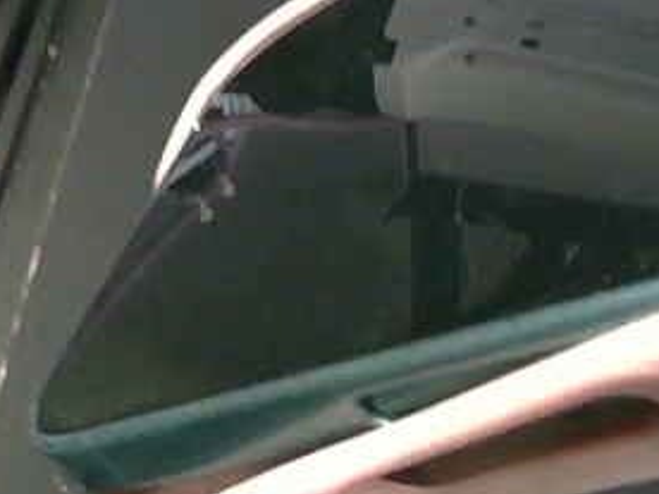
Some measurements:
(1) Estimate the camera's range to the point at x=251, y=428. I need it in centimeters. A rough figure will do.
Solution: approximately 7 centimeters
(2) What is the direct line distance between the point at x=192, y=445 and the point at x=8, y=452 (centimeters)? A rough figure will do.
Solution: approximately 31 centimeters
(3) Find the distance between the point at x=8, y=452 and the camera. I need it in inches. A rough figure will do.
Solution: approximately 14 inches
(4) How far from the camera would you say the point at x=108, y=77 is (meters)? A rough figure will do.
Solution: approximately 0.45 meters
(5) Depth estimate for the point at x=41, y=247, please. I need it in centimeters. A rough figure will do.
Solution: approximately 40 centimeters
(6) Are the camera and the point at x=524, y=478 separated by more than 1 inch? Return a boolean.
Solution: true
